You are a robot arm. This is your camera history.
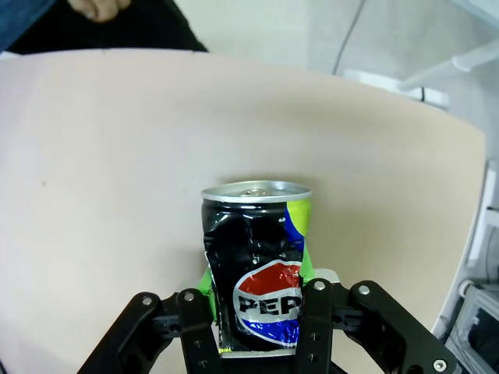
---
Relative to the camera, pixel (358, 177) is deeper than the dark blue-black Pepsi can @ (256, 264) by 4.2cm.
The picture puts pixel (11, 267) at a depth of 18.1cm.
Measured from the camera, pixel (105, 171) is 16.4cm away.
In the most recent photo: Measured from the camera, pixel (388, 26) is 92.6cm away.
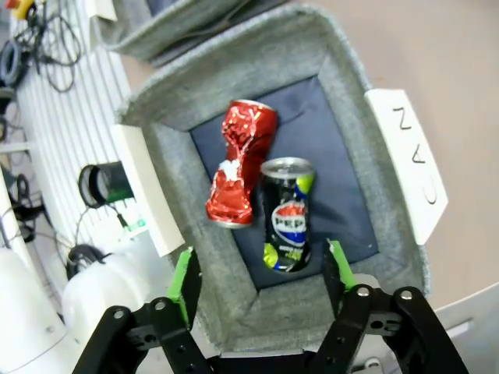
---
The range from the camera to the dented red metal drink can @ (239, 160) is 27.4cm.
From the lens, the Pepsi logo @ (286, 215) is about 28.2cm away.
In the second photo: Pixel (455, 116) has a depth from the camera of 25.4cm.
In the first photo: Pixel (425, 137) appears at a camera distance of 15.1cm.
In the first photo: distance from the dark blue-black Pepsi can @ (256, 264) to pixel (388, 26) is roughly 121.7cm
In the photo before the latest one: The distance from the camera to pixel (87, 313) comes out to 18.0cm.
